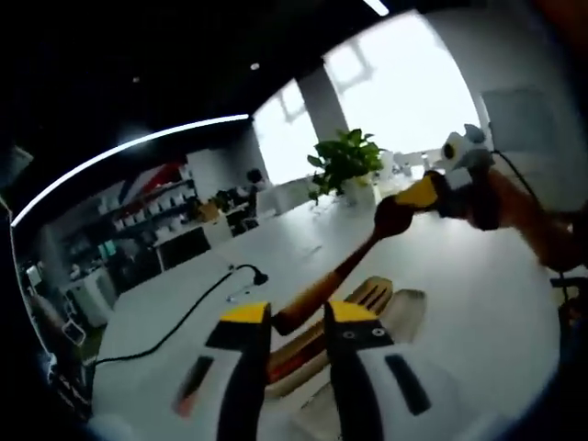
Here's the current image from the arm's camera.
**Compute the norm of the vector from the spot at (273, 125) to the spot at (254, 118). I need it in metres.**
0.70

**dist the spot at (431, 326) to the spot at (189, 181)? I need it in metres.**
5.09

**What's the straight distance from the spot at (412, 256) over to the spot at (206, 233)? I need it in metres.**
2.60

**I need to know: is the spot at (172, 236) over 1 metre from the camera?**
yep

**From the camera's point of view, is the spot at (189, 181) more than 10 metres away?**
nope

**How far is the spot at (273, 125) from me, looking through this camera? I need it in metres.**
3.54

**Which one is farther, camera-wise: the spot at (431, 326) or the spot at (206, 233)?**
spot at (206, 233)

